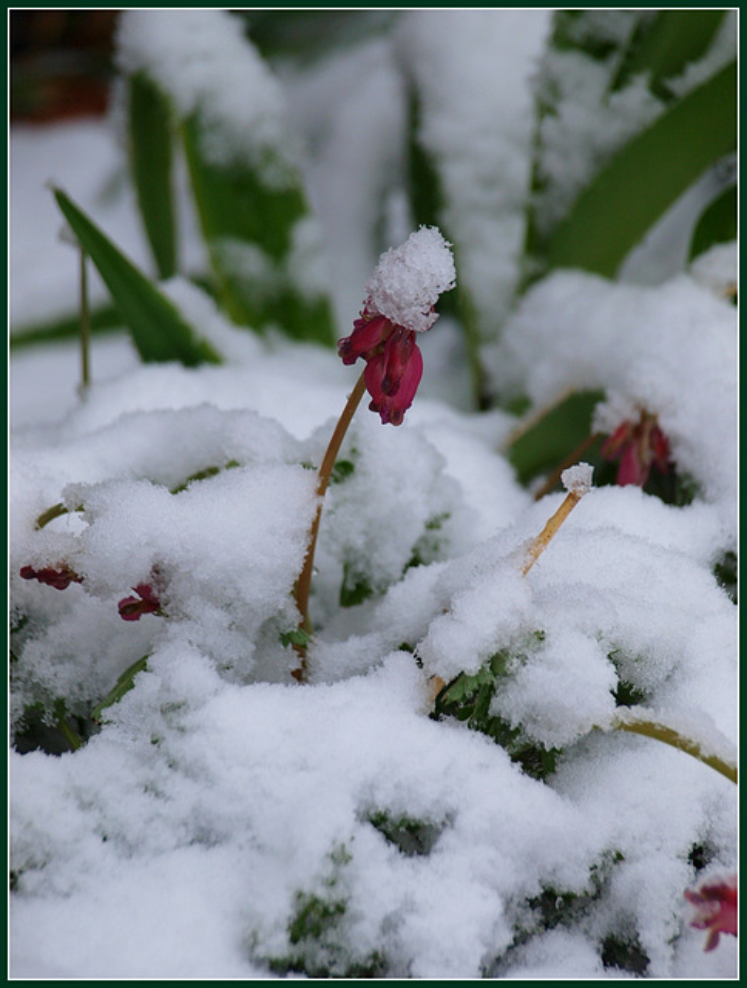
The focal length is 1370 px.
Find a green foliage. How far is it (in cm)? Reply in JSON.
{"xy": [648, 148], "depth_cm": 52.8}
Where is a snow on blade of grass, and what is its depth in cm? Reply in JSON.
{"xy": [477, 133], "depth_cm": 60.1}
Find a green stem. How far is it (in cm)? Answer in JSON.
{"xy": [315, 525], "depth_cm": 38.8}
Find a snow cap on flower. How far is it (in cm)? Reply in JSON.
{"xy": [412, 280], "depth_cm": 35.8}
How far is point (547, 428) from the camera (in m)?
0.531
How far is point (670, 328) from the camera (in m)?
0.515
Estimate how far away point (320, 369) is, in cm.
58.9
